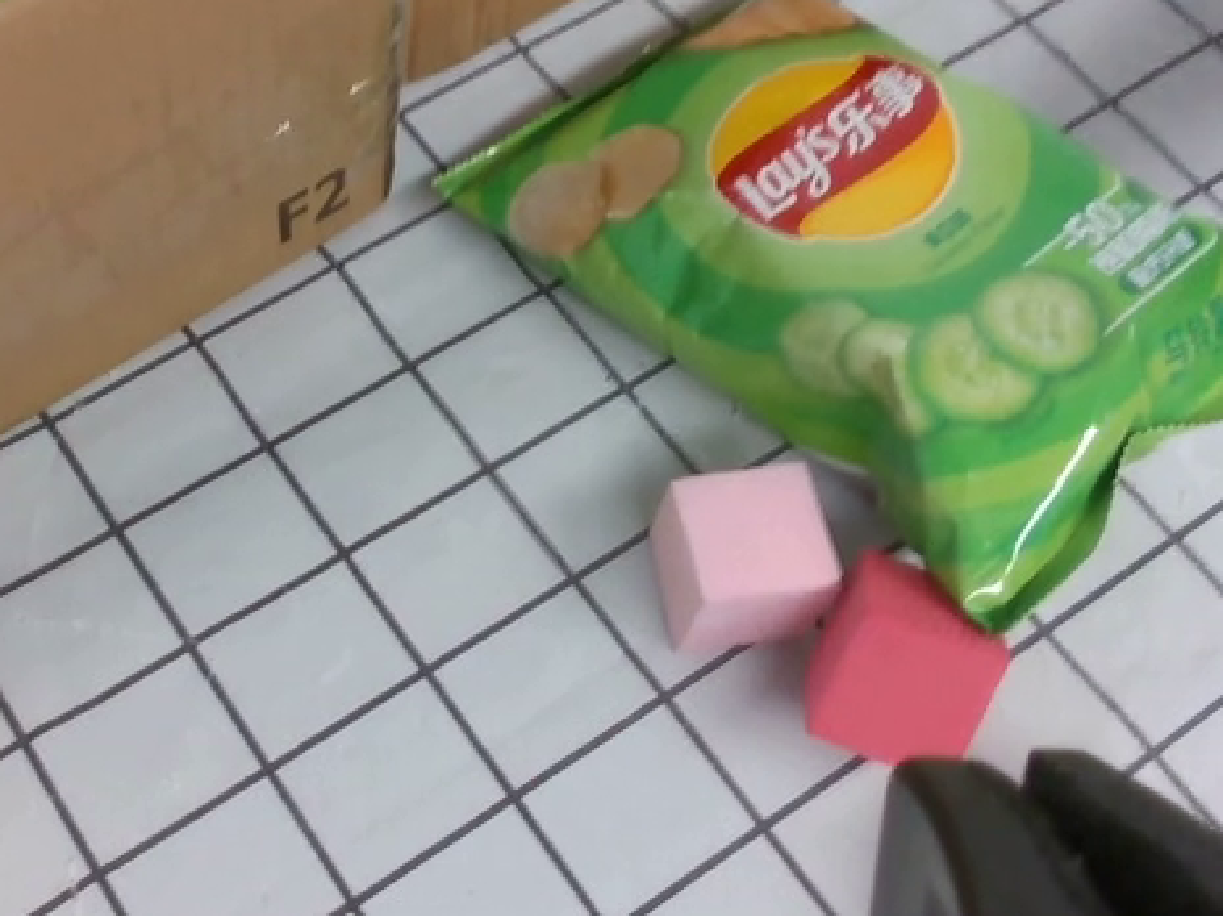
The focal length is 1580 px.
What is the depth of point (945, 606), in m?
0.385
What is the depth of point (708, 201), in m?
0.435
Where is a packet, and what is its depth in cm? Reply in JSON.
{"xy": [911, 277], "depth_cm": 40.5}
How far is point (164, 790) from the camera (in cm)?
40.1
